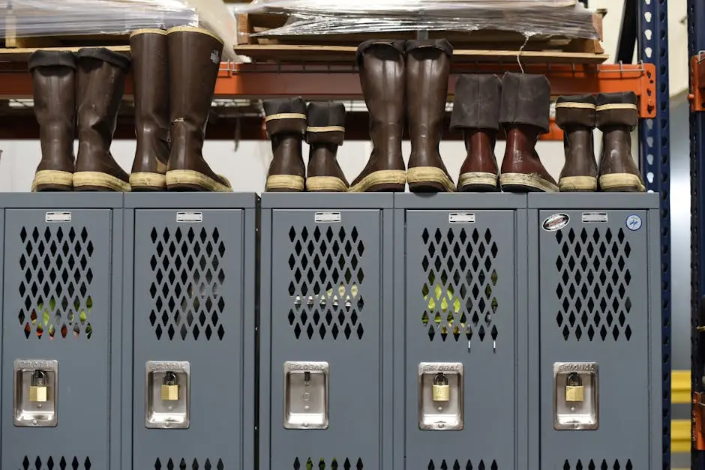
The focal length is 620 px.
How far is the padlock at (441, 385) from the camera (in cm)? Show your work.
Endpoints: (441, 372), (441, 402)
Actual size ≈ 8.4 cm
Apparent size = 402 − 372 = 30 px
Depth = focal length × actual size ÷ apparent size = 620 × 8.4 ÷ 30 = 173.6 cm
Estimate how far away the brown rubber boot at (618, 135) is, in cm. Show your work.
Endpoints: (615, 92), (622, 191)
Actual size ≈ 29.7 cm
Apparent size = √((622 − 615)² + (191 − 92)²) = 99 px
Depth = focal length × actual size ÷ apparent size = 620 × 29.7 ÷ 99 = 186.0 cm
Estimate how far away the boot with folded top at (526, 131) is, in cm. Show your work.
Endpoints: (529, 74), (528, 191)
Actual size ≈ 34.8 cm
Apparent size = √((529 − 528)² + (191 − 74)²) = 117 px
Depth = focal length × actual size ÷ apparent size = 620 × 34.8 ÷ 117 = 184.4 cm
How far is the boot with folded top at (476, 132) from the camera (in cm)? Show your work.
Endpoints: (476, 74), (473, 191)
Actual size ≈ 35.2 cm
Apparent size = √((476 − 473)² + (191 − 74)²) = 117 px
Depth = focal length × actual size ÷ apparent size = 620 × 35.2 ÷ 117 = 186.5 cm
